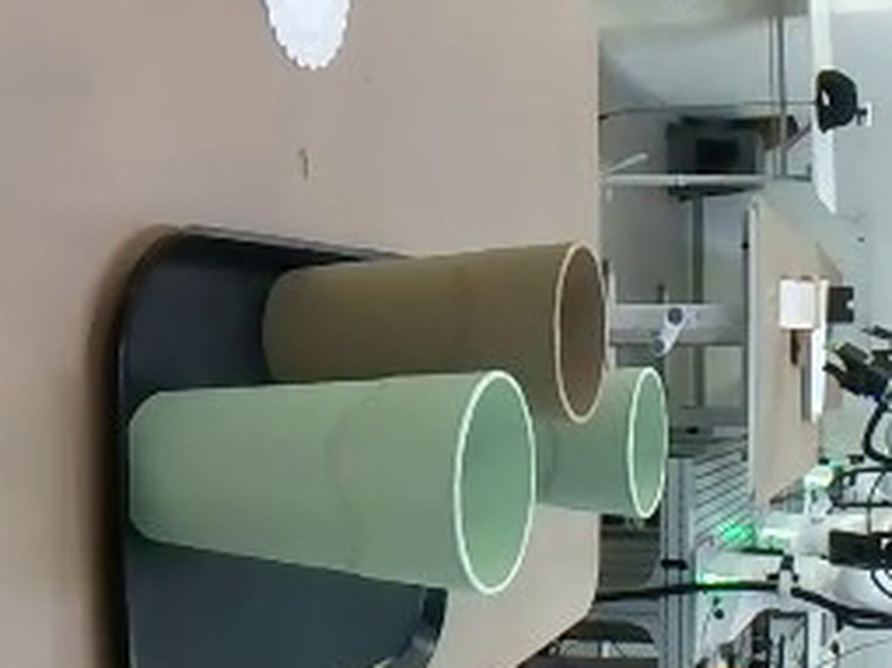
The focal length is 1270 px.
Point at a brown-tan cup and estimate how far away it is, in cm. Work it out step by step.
Pixel: (491, 309)
Edge pixels: (264, 334), (606, 334)
Size in the image = 606 - 264 = 342 px
Actual size: about 16.5 cm
Depth = focal length * actual size / size in the image = 1270 * 16.5 / 342 = 61.3 cm
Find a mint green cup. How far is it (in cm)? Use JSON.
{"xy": [397, 480], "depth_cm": 43.5}
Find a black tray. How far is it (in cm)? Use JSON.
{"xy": [243, 655], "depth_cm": 60.3}
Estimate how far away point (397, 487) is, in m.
0.43
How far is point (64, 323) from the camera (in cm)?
46.3
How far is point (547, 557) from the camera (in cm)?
105.9
